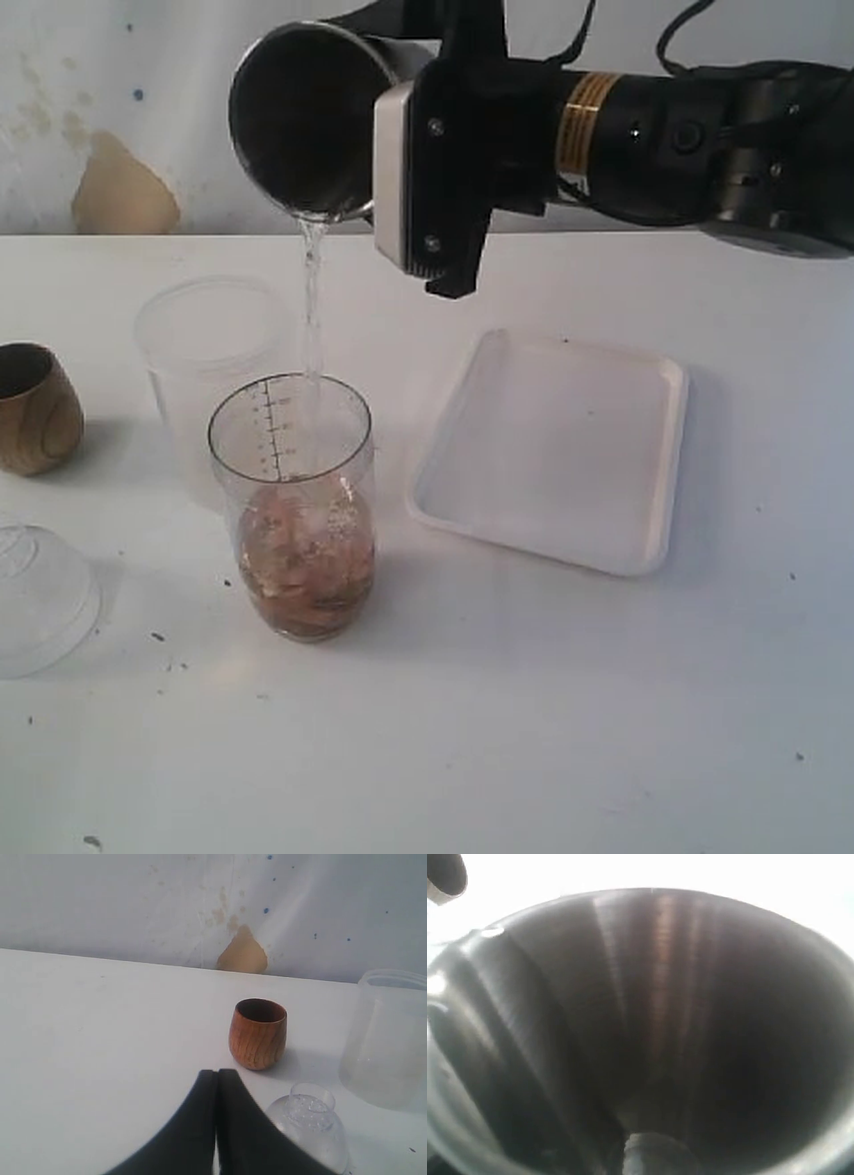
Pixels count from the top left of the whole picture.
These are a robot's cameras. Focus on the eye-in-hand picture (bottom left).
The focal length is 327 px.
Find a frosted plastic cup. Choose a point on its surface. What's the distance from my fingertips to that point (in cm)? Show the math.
Where the fingertips would meet: at (217, 1087), depth ≈ 12.0 cm
Frosted plastic cup: at (388, 1038), depth ≈ 35.2 cm
Ahead = object depth - fingertip depth = 35.2 - 12.0 = 23.2 cm
Right of the fingertips ≈ 18.5 cm
Down from the fingertips ≈ 0.9 cm
Straight-line distance = sqrt(ahead^2 + right^2 + down^2) = sqrt(23.2^2 + 18.5^2 + 0.9^2) = 29.7 cm
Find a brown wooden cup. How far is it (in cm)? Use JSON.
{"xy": [258, 1033], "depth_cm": 39.0}
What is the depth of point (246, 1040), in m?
0.400
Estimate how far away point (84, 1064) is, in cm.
42.2
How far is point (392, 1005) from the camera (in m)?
0.339
